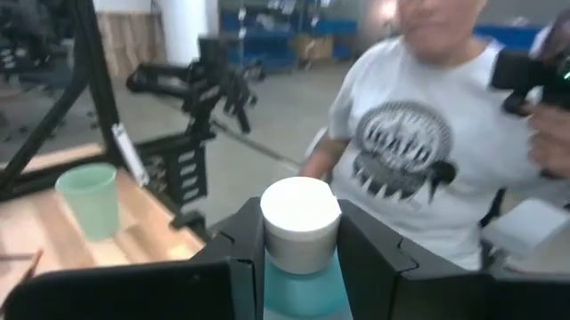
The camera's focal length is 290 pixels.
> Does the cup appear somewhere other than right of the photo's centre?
Yes
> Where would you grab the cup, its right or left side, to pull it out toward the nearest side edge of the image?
Left
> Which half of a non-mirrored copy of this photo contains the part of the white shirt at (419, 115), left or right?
Right
